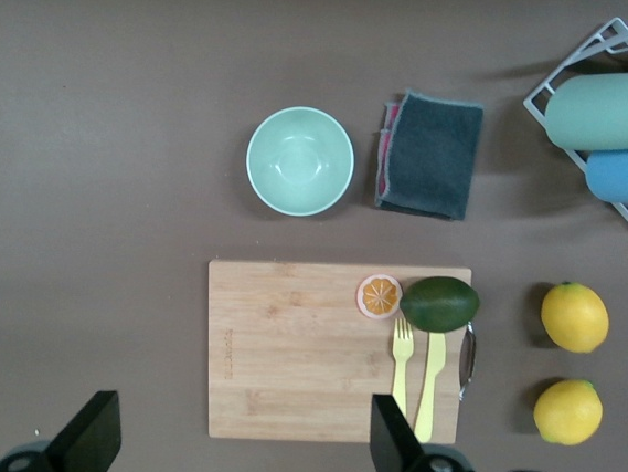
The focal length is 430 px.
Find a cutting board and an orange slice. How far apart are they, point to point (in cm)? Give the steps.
Cutting board: at (298, 359), depth ≈ 55.3 cm
Orange slice: at (379, 295), depth ≈ 53.7 cm
Gap in the image plane ≈ 13.1 cm
Depth gap = 55.3 - 53.7 = 1.6 cm
Straight-line distance = √(gap in the image plane² + depth gap²) = √(13.1² + 1.6²) = 13.2 cm
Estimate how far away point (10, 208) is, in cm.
54.8
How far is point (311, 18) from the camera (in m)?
0.51
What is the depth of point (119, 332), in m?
0.57
